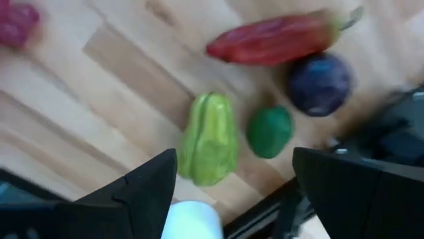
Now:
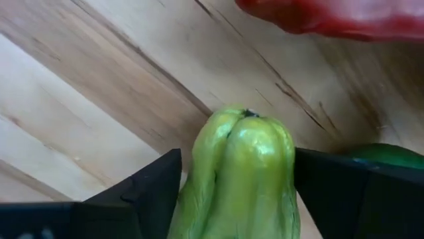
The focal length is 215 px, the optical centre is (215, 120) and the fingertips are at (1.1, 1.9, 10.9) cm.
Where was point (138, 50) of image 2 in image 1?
[163, 69]
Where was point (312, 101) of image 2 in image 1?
[239, 89]
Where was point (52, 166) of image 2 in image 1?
[108, 137]
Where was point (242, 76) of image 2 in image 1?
[209, 78]
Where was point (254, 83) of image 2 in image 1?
[214, 81]
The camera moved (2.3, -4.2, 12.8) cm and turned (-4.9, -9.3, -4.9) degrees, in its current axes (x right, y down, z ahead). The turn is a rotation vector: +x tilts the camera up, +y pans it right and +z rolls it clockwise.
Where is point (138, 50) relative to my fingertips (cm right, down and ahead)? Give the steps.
Same point in image 1: (163, 69)
Lens distortion: small
Without the rotation = (163, 69) rotated by (4.9, 9.3, 4.9) degrees = (203, 48)
Disparity in x = 203 - 138 = 65 px
Pixels from centre = 203 - 215 = -12 px
Depth = (focal length * move right - pixels from centre * move ahead) / disparity = (215 * 2.3 - (-12) * 12.8) / 65 = (494.5 - (-153.6)) / 65 = 648.1 / 65 = 10.0 cm
Right of the camera = (x - centre x) * depth / focal length = (138 - 215) * 10.0 / 215 = -3.6 cm
Down from the camera = (y - centre y) * depth / focal length = (50 - 120) * 10.0 / 215 = -3.3 cm
Offset = (right, down, depth) - fingertips = (-3.6, -3.3, 10.0) - (1.1, 1.9, 10.9) = (-4.7, -5.2, -0.9) cm
Is that point where the fingertips would close? no
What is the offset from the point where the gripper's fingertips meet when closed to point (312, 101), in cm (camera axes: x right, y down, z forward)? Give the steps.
Same point in image 1: (239, 89)
Lens distortion: small
Without the rotation = (239, 89) rotated by (4.9, 9.3, 4.9) degrees = (280, 72)
Disparity in x = 280 - 312 = -32 px
Pixels from centre = 280 - 215 = 65 px
Depth = (focal length * move right - pixels from centre * move ahead) / disparity = (215 * 2.3 - 65 * 12.8) / (-32) = (494.5 - 832) / (-32) = -337.5 / (-32) = 10.5 cm
Right of the camera = (x - centre x) * depth / focal length = (312 - 215) * 10.5 / 215 = 4.7 cm
Down from the camera = (y - centre y) * depth / focal length = (101 - 120) * 10.5 / 215 = -0.9 cm
Offset = (right, down, depth) - fingertips = (4.7, -0.9, 10.5) - (1.1, 1.9, 10.9) = (3.6, -2.8, -0.4) cm
Is that point where the fingertips would close? no
